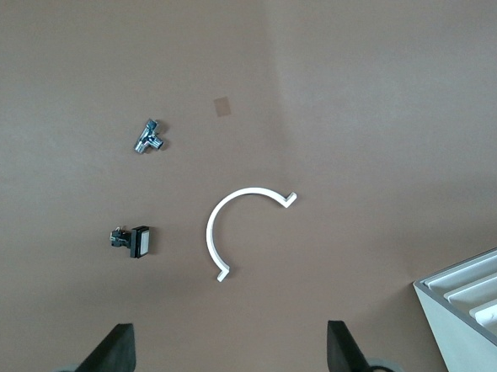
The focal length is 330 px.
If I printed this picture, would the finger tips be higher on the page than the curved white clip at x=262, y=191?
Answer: No
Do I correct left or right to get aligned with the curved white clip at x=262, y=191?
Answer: Right
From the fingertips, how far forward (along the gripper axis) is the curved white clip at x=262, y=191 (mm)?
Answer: Around 396 millimeters
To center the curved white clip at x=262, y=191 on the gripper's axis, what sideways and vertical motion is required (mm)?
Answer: 26 millimeters to the right / 52 millimeters up
